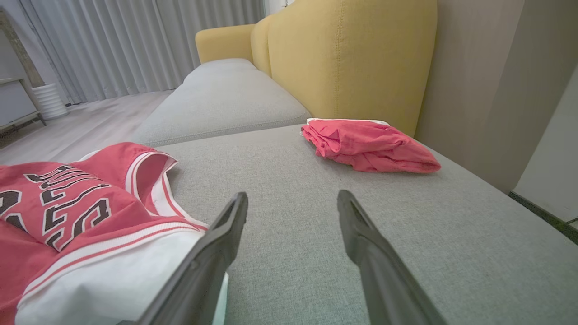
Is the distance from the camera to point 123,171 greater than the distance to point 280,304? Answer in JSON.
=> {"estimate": true}
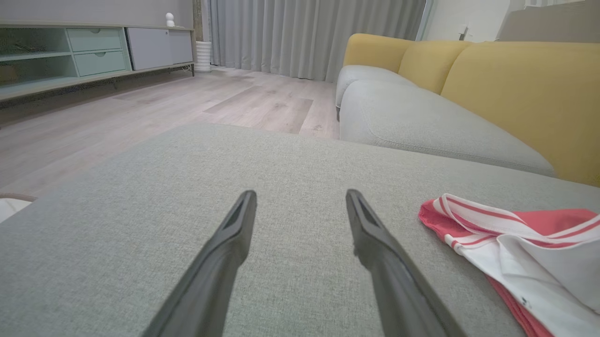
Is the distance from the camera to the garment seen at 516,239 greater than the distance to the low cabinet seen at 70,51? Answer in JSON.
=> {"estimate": false}
